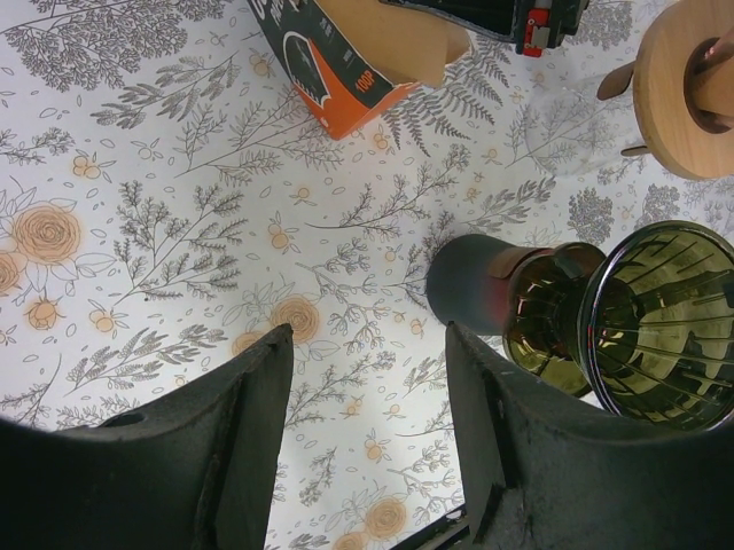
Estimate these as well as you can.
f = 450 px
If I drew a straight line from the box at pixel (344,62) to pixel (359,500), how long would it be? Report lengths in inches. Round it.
approx 14 inches
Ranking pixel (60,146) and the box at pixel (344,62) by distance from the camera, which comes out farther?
Pixel (60,146) is further.
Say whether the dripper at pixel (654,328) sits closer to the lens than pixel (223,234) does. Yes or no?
yes
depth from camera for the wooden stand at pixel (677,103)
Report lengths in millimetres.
Roughly 284 millimetres from the viewpoint.
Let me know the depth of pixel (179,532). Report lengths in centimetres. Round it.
Close to 7 centimetres.
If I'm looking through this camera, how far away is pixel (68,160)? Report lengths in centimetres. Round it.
It's about 30 centimetres away.
